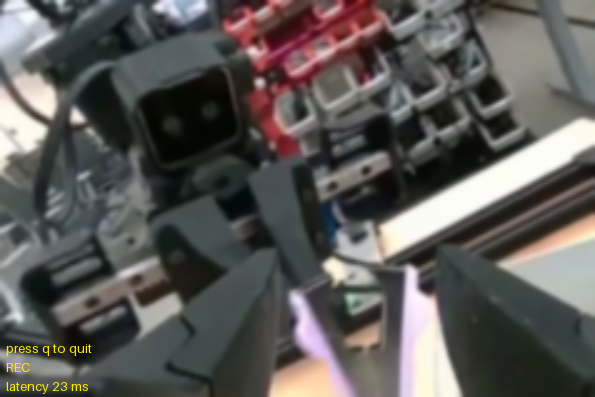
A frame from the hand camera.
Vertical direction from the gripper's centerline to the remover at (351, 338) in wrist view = down
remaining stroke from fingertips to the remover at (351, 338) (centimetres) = 5.3
